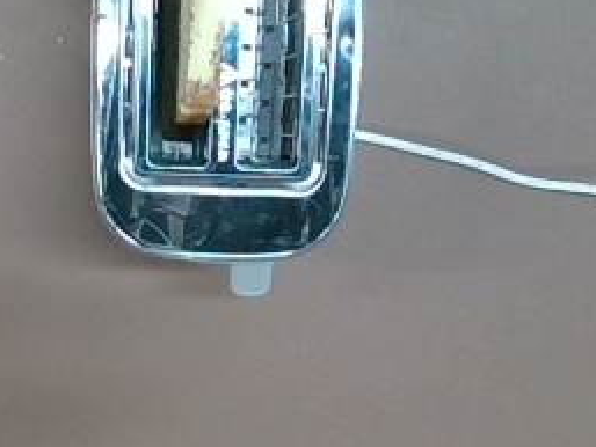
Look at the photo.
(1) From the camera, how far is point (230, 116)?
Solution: 53 centimeters.
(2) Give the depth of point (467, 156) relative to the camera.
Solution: 73 centimeters.
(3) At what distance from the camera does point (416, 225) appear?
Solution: 74 centimeters.
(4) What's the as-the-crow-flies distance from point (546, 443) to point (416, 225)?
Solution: 21 centimeters.
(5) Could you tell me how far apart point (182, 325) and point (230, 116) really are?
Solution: 25 centimeters.
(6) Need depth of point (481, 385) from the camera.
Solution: 76 centimeters.
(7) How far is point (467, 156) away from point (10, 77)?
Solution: 36 centimeters.
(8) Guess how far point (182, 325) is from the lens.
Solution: 72 centimeters.
